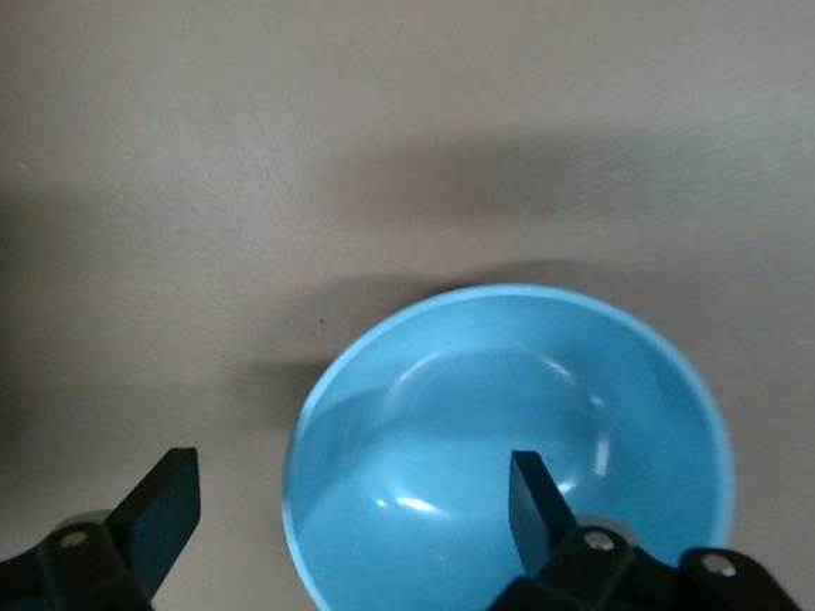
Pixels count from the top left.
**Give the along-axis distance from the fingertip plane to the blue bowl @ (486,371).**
3.7 cm

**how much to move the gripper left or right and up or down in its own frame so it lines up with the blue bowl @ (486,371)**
Right by 4.6 cm / up by 2.5 cm

